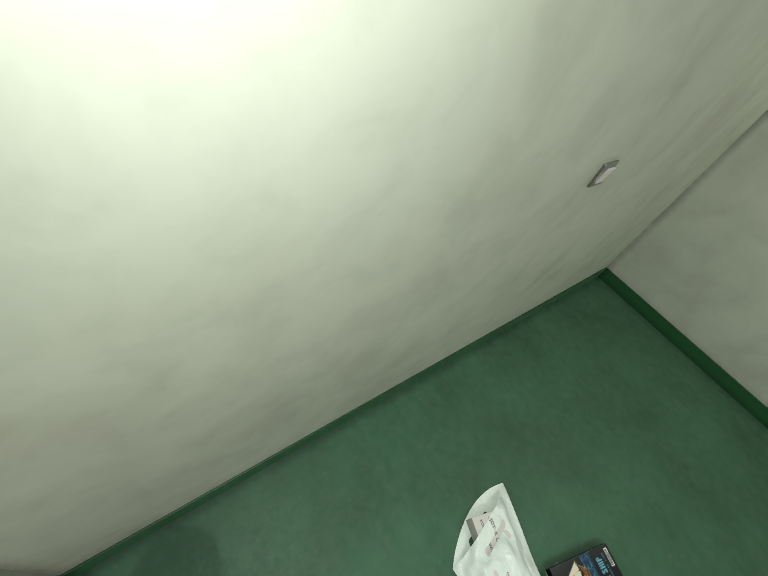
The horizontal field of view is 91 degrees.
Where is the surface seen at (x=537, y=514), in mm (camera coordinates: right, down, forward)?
(676, 997, 1655)

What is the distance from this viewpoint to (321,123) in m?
0.468

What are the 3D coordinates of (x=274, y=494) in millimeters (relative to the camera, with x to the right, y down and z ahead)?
(-428, 807, 1469)

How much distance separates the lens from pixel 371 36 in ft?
1.380

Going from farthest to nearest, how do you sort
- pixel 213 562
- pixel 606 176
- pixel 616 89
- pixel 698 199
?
pixel 698 199 > pixel 213 562 > pixel 606 176 > pixel 616 89

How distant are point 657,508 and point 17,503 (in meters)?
2.374

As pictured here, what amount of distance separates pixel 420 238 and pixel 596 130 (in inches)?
21.18

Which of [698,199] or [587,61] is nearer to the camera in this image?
[587,61]

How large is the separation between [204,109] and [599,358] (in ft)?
8.325

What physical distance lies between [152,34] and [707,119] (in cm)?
183.7

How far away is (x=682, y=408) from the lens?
222.7 cm

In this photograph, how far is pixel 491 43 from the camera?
0.528 m

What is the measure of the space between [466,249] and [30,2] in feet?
2.977

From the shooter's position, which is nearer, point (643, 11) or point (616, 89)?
point (643, 11)

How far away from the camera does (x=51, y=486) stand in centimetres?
73.7

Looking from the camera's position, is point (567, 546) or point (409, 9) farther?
point (567, 546)

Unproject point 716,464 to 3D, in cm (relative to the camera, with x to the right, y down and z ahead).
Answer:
(180.3, 95.7, 203.8)

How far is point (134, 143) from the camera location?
0.365 m

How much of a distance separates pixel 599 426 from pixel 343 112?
7.152 ft

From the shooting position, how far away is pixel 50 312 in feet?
1.478

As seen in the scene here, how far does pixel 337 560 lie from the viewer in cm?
138.5

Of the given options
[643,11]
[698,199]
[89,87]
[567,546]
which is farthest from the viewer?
[698,199]

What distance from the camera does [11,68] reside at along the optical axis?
0.919 ft
